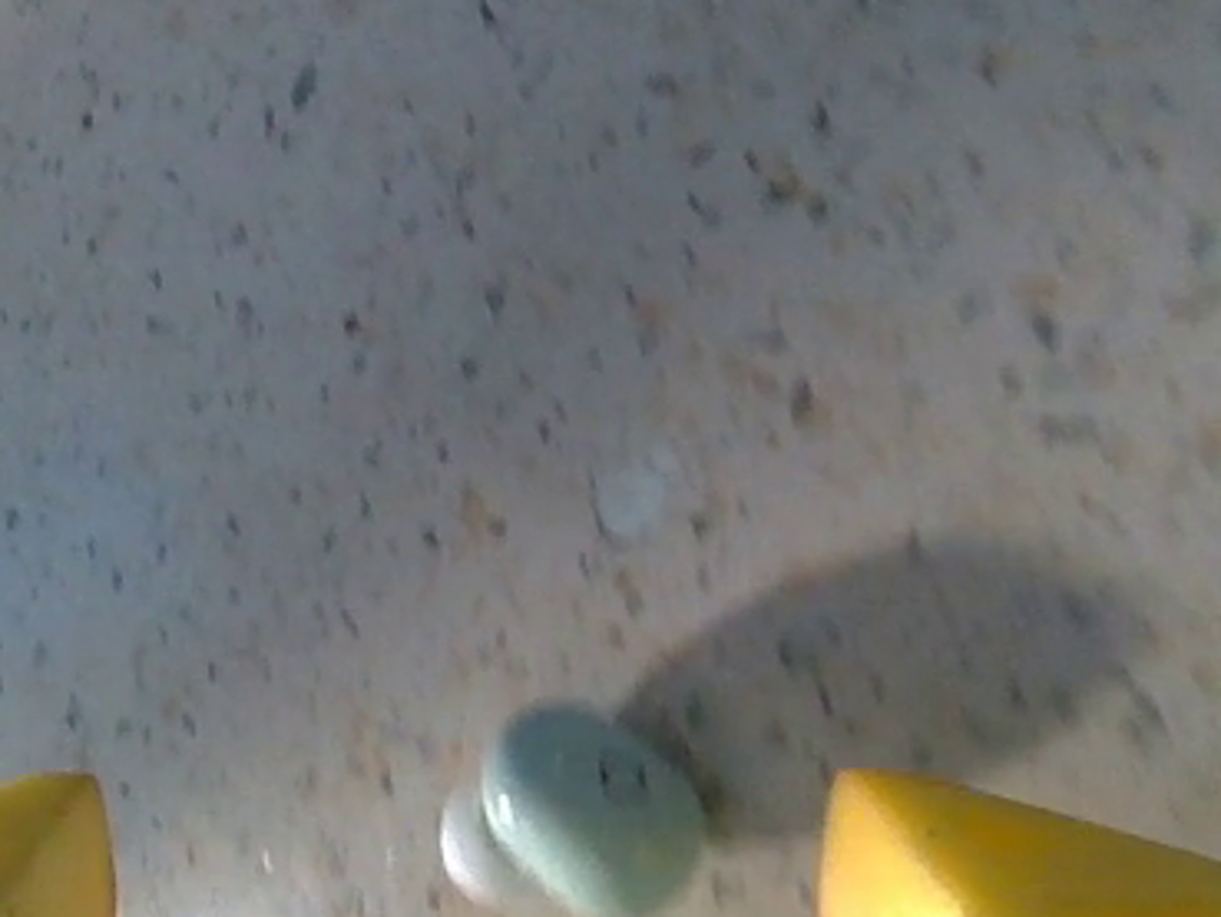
At what distance from the camera does the earbud appear?
(A) 4.4 in (B) 2.5 in

A

Is the breadth of the earbud smaller than 1.4 in?
(A) No (B) Yes

B

Tell me how far it is between the bench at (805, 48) and the earbud at (597, 809).
(A) 2.8 in (B) 5.6 in

A

From this vantage point, how far off is the bench?
(A) 7.6 in (B) 12.5 in (C) 4.6 in

C

